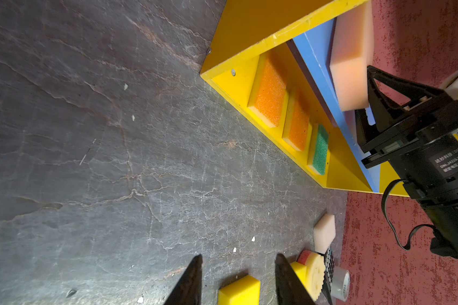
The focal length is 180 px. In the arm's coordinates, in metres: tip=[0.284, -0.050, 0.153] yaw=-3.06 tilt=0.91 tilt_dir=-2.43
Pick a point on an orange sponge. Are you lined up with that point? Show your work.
Orange sponge: at (266, 102)
Spot straight below the gripper: (137, 214)
Gap right in the picture ≈ 0.188 m
Gap up in the picture ≈ 0.147 m
Picture right, in the arm's axes = (cos(yaw), sin(yaw)) = (cos(-3.06), sin(-3.06)) = (-0.997, -0.082)
Picture up, in the arm's axes = (-sin(yaw), cos(yaw)) = (0.082, -0.997)
Move = gap right * picture right + gap up * picture up = 0.188 * (-0.997, -0.082) + 0.147 * (0.082, -0.997) = (-0.175, -0.162) m
New position = tip + move = (0.284, -0.050) + (-0.175, -0.162) = (0.109, -0.212) m
Length of the move = sqrt((-0.175)^2 + (-0.162)^2) = 0.238 m
Lined up (within 0.02 m)? 0.238 >= 0.02, so no
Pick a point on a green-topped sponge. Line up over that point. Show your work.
Green-topped sponge: at (317, 160)
Spot straight below the gripper: (137, 214)
Gap right in the picture ≈ 0.409 m
Gap up in the picture ≈ 0.061 m
Picture right, in the arm's axes = (cos(yaw), sin(yaw)) = (cos(-3.06), sin(-3.06)) = (-0.997, -0.082)
Picture up, in the arm's axes = (-sin(yaw), cos(yaw)) = (0.082, -0.997)
Move = gap right * picture right + gap up * picture up = 0.409 * (-0.997, -0.082) + 0.061 * (0.082, -0.997) = (-0.403, -0.094) m
New position = tip + move = (0.284, -0.050) + (-0.403, -0.094) = (-0.119, -0.144) m
Length of the move = sqrt((-0.403)^2 + (-0.094)^2) = 0.414 m
Lined up before moving (within 0.02 m)? 0.414 >= 0.02, so no
